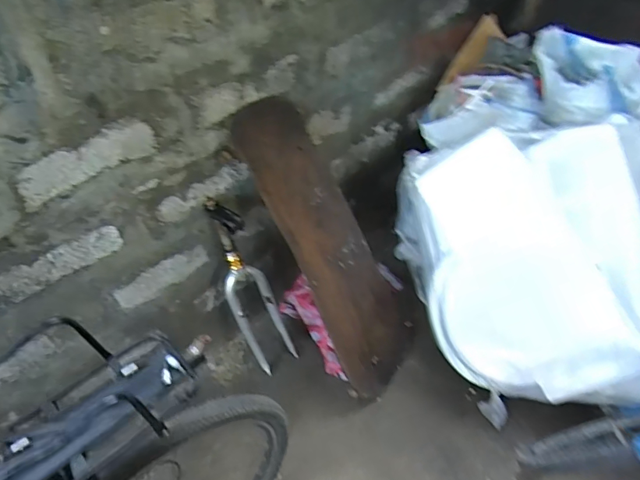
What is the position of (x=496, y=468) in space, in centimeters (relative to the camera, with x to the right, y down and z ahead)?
(49.1, 63.4, 122.0)

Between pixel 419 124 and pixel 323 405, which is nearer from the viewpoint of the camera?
pixel 323 405

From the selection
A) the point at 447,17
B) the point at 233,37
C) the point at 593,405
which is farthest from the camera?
the point at 447,17

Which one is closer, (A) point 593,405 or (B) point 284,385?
(A) point 593,405

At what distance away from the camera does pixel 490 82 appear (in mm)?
1560

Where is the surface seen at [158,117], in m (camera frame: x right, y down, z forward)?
(-0.359, -0.271, 0.973)

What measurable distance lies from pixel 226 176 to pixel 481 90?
986mm

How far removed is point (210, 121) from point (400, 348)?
35.97 inches

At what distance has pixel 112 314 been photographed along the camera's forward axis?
1151 mm

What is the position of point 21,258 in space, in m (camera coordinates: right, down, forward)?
(-0.626, 0.040, 0.919)

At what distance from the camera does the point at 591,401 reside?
1.156m

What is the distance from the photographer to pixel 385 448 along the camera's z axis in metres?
1.263

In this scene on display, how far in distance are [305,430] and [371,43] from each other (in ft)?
3.894

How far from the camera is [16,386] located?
106.6 cm

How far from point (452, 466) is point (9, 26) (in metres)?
1.414

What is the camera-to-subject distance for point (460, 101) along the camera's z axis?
1.606 metres

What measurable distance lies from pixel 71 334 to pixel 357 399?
827 millimetres

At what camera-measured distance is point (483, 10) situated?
167.7 cm

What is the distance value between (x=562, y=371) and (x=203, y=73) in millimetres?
1207

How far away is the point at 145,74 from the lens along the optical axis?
0.908 meters

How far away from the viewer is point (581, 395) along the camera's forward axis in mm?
1166

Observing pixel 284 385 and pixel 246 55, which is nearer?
pixel 246 55

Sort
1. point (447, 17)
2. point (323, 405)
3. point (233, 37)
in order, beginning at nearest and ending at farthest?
point (233, 37), point (323, 405), point (447, 17)
